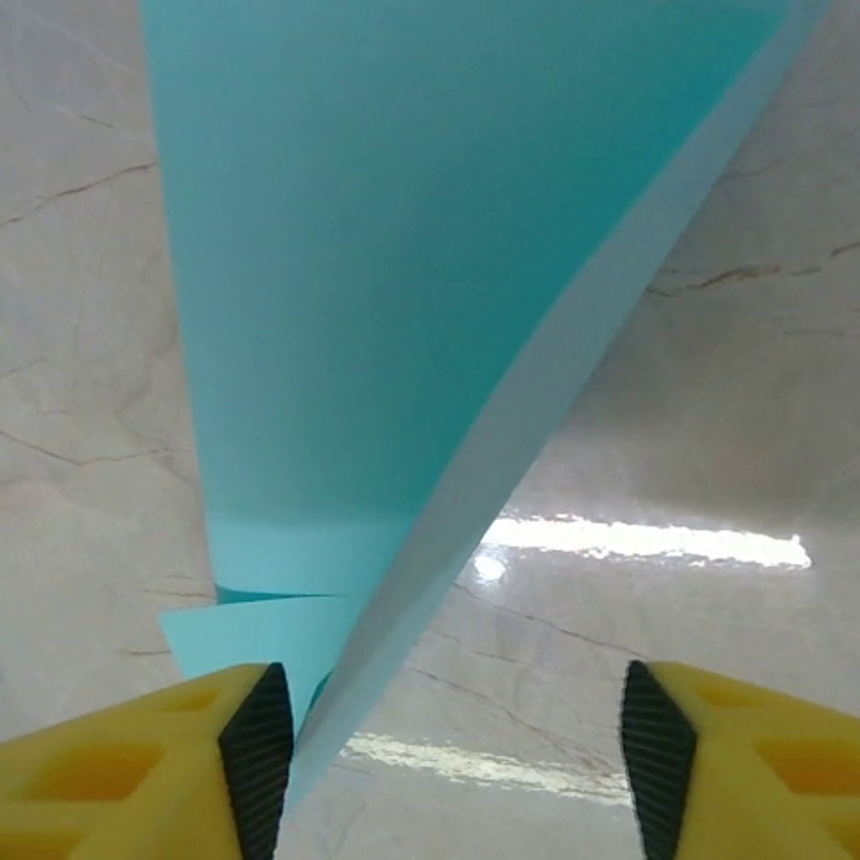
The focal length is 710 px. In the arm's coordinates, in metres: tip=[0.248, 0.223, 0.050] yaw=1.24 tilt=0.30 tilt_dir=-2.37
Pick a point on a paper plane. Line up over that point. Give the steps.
Paper plane: pixel (346, 269)
Where the gripper would land: (513, 555)
Error right in the image ≈ -0.028 m
Error up in the image ≈ 0.052 m
Image right, in the arm's axes = (cos(yaw), sin(yaw)) = (cos(1.24), sin(1.24)) = (0.325, 0.946)
Image up, in the arm's axes = (-sin(yaw), cos(yaw)) = (-0.946, 0.325)
Move = error right × image right + error up × image up = -0.028 × (0.325, 0.946) + 0.052 × (-0.946, 0.325) = (-0.058, -0.010) m
Goal = tip + move = (0.248, 0.223) + (-0.058, -0.010) = (0.190, 0.213) m
Length of the move = √((-0.058)² + (-0.010)²) = 0.059 m
Lined up already (within 0.02 m)? 0.059 ≥ 0.02, so no
